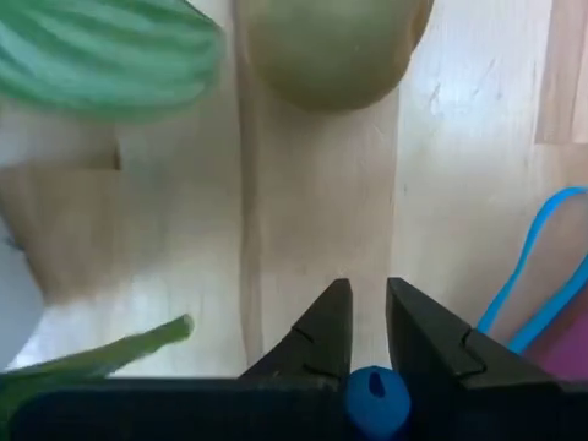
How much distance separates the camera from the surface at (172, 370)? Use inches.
5 in
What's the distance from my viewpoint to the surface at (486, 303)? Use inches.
5 in
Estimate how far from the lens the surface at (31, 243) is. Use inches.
5 in
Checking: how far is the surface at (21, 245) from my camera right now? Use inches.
5 in
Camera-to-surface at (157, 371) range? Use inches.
6 in
